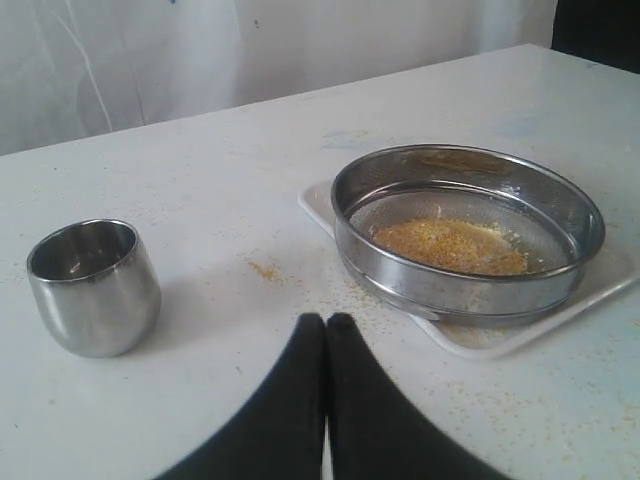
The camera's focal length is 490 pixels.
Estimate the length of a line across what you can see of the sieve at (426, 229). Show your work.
Physical size: about 17.3 cm
Edge pixels: (336, 214), (592, 257)
Size in pixels = sqrt((592 - 336)^2 + (257 - 214)^2) = 260 px
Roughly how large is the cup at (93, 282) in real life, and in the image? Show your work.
Physical size: about 9.3 cm
Edge pixels: (73, 225), (119, 354)
Size in pixels = sqrt((119 - 73)^2 + (354 - 225)^2) = 137 px
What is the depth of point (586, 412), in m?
0.282
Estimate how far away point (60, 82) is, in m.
0.673
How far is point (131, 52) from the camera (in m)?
0.689
